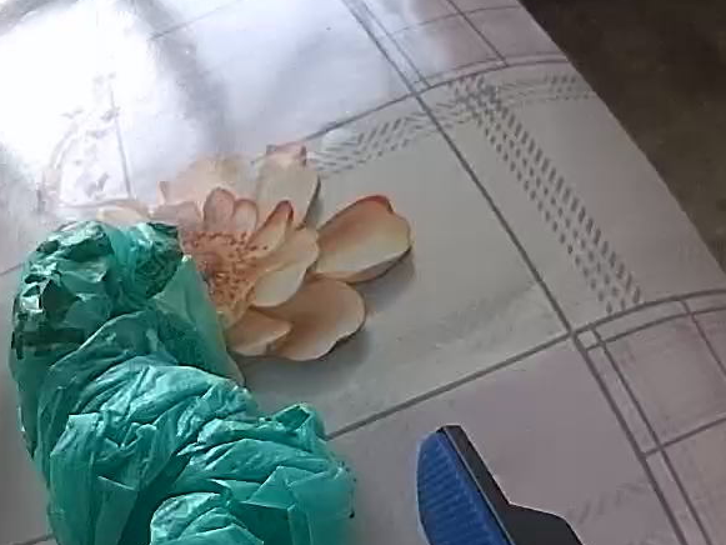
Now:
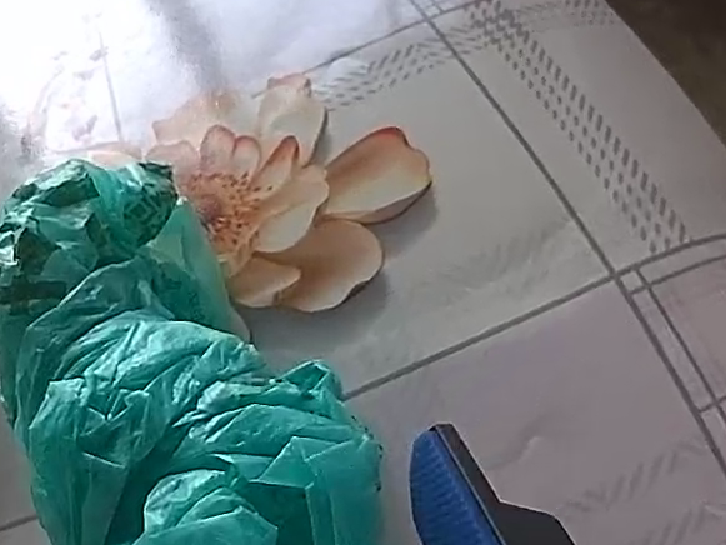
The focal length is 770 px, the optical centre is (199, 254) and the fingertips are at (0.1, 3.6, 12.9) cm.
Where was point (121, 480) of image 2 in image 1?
[131, 500]
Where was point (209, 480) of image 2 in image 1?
[206, 501]
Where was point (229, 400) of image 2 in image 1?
[225, 434]
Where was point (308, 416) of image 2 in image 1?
[292, 450]
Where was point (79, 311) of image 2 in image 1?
[96, 355]
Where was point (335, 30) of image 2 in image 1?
[330, 101]
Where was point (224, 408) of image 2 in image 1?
[220, 441]
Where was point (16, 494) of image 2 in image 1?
[34, 516]
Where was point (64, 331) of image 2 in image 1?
[82, 372]
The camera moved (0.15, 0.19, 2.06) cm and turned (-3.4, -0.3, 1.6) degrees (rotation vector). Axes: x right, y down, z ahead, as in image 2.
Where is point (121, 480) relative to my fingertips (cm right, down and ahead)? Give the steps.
Same point in image 1: (131, 500)
Lens distortion: too large to triangulate
Depth ~ 11.0 cm
Right of the camera = (x - centre x) * depth / focal length = (121 - 199) * 11.0 / 770 = -1.1 cm
Down from the camera = (y - centre y) * depth / focal length = (480 - 254) * 11.0 / 770 = 3.2 cm
Offset = (right, down, depth) - fingertips = (-1.1, 3.2, 11.0) - (0.1, 3.6, 12.9) = (-1.2, -0.4, -1.9) cm
If I closed now, would that point be between the fingertips? yes
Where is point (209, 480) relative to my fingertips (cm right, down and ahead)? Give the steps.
Same point in image 1: (206, 501)
Lens distortion: too large to triangulate
Depth ~ 10.3 cm
Right of the camera = (x - centre x) * depth / focal length = (209 - 199) * 10.3 / 770 = 0.1 cm
Down from the camera = (y - centre y) * depth / focal length = (480 - 254) * 10.3 / 770 = 3.0 cm
Offset = (right, down, depth) - fingertips = (0.1, 3.0, 10.3) - (0.1, 3.6, 12.9) = (0.0, -0.6, -2.6) cm
If I closed now, would that point be between the fingertips? maybe
